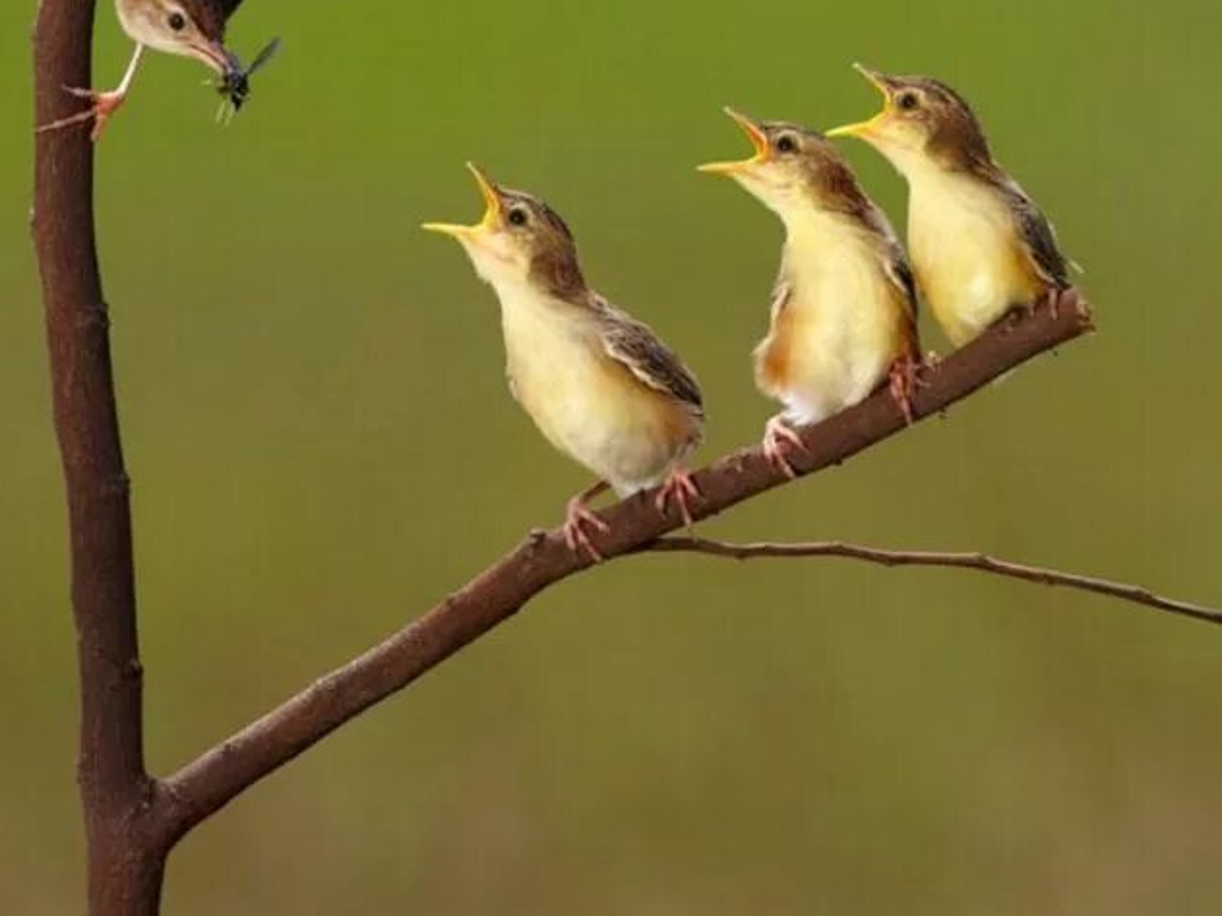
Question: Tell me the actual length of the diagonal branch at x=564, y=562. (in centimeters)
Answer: approximately 20.8 centimetres

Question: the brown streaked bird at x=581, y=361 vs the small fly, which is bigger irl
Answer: the brown streaked bird

